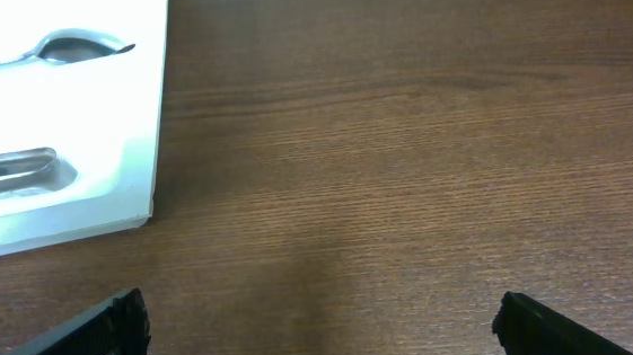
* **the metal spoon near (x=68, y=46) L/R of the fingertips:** Left.
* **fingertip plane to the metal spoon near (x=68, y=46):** 9 inches.
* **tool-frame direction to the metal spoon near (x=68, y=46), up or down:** Up.
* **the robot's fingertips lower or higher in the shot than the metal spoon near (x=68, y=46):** Lower.
